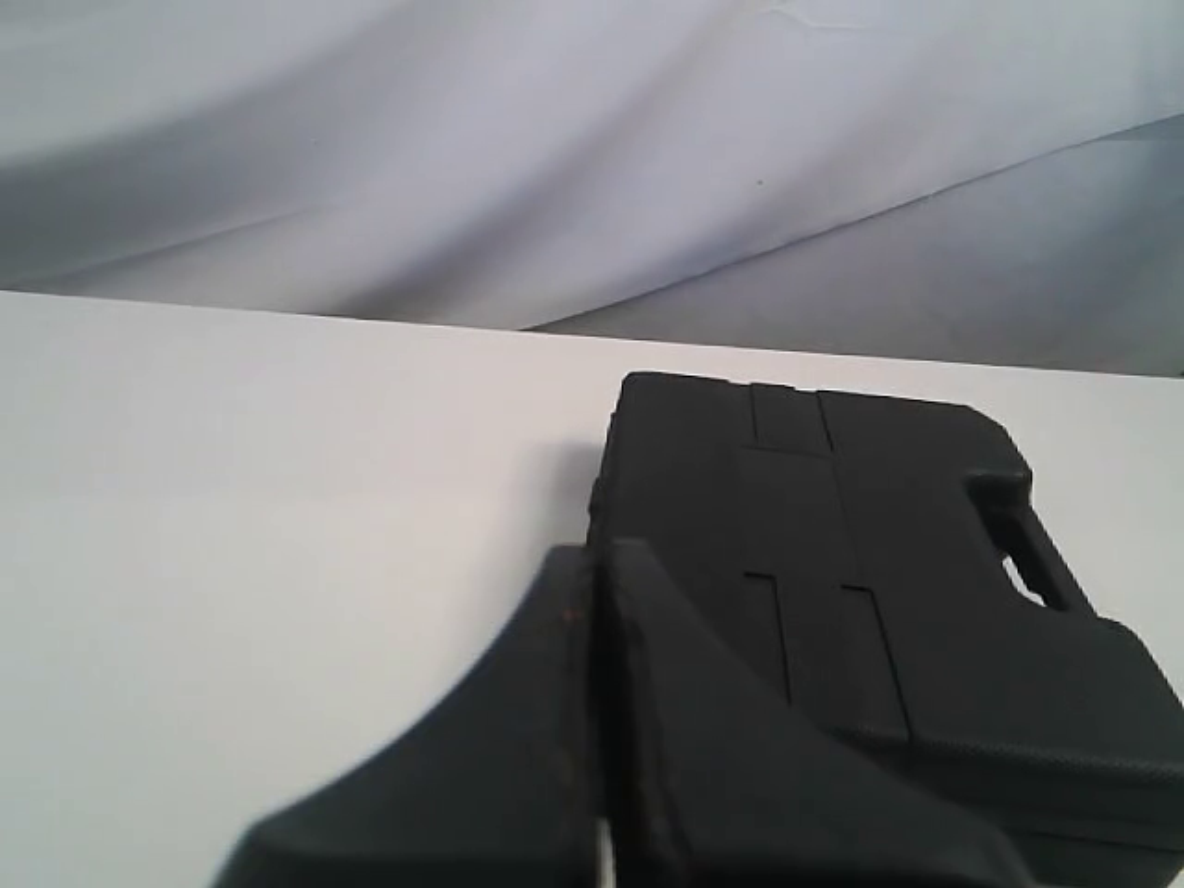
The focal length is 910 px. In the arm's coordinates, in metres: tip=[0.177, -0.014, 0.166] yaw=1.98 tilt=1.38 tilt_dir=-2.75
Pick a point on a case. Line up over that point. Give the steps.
Case: at (888, 576)
Where the gripper would land: below the picture
Gap right in the picture ≈ 0.132 m
Gap up in the picture ≈ 0.192 m
Picture right, in the arm's axes = (cos(yaw), sin(yaw)) = (cos(1.98), sin(1.98)) = (-0.398, 0.917)
Picture up, in the arm's axes = (-sin(yaw), cos(yaw)) = (-0.917, -0.398)
Move = gap right × picture right + gap up × picture up = 0.132 × (-0.398, 0.917) + 0.192 × (-0.917, -0.398) = (-0.229, 0.045) m
Target = tip + move = (0.177, -0.014) + (-0.229, 0.045) = (-0.052, 0.031) m
Distance to move = √((-0.229)² + 0.045²) = 0.233 m
Already lined up (within 0.02 m)? 0.233 ≥ 0.02, so no
